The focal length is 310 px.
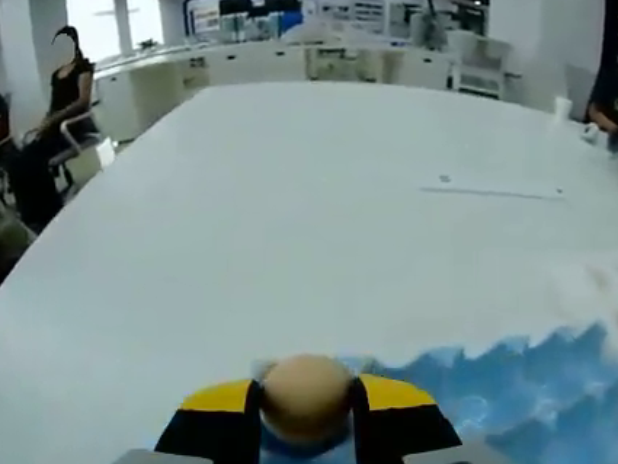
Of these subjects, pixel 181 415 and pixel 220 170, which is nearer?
pixel 181 415

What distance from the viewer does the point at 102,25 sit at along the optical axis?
3.308m

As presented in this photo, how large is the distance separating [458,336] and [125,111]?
122.05 inches

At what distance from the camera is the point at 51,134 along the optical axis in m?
1.310

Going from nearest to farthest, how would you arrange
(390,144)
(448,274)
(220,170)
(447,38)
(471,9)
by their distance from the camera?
(448,274) → (220,170) → (390,144) → (447,38) → (471,9)

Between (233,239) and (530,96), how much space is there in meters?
3.271

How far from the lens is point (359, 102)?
628mm

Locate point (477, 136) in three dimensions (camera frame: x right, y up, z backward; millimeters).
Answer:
(315, 179, -496)

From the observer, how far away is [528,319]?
189mm

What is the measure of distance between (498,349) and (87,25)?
18.290 ft

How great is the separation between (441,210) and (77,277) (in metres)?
0.366

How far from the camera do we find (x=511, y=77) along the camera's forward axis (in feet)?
7.173

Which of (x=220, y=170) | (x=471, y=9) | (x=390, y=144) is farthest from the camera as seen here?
(x=471, y=9)

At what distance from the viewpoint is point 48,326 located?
0.178 metres

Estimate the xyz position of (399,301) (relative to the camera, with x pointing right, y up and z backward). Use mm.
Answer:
(65, -50, -211)

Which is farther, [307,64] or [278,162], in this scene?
[307,64]

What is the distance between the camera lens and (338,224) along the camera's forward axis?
28.3 centimetres

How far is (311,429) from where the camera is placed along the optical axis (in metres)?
0.091

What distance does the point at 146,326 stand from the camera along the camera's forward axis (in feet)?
0.626

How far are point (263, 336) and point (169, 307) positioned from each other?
0.076 m

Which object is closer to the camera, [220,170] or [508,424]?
[508,424]

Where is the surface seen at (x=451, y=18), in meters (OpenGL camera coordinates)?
(2.801, 4.139, -4.469)

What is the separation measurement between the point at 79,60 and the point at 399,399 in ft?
7.470
